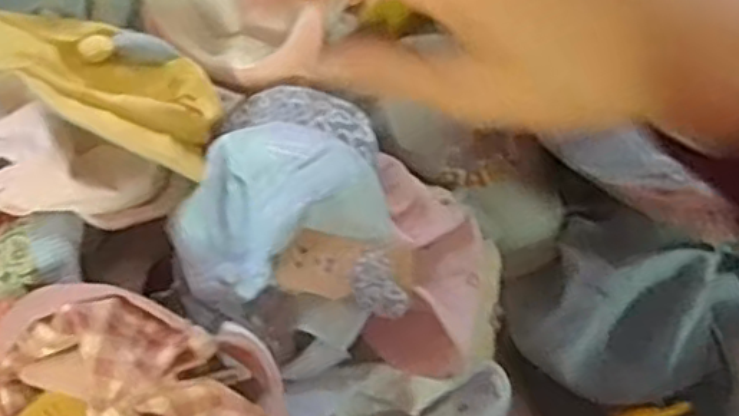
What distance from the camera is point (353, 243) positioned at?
1.768 feet

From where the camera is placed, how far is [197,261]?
1.654 feet

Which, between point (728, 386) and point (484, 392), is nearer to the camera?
point (484, 392)

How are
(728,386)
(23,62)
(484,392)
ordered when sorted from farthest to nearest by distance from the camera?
1. (728,386)
2. (484,392)
3. (23,62)

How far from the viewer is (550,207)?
2.163ft

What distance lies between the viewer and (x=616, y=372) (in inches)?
24.07

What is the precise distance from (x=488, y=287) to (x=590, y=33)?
0.36 m

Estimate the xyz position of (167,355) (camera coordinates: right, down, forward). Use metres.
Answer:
(-0.110, 0.080, 0.438)

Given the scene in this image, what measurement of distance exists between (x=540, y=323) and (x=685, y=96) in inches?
14.92

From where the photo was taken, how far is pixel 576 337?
60.8 centimetres

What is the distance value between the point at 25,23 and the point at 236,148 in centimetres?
16.8

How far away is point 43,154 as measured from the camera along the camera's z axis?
0.47 m

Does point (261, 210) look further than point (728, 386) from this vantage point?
No

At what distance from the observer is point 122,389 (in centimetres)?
42.3

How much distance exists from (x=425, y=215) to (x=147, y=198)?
18.7cm

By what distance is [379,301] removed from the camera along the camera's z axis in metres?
0.51

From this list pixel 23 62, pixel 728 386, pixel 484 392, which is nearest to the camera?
pixel 23 62

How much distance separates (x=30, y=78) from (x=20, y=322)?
5.95 inches

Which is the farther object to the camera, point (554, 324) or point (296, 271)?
point (554, 324)

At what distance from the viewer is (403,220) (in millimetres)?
567

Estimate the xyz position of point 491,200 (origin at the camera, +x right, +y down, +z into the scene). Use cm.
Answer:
(8.8, -0.5, 63.1)

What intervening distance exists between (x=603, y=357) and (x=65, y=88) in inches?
16.27

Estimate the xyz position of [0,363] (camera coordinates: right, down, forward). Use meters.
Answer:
(-0.200, 0.085, 0.427)
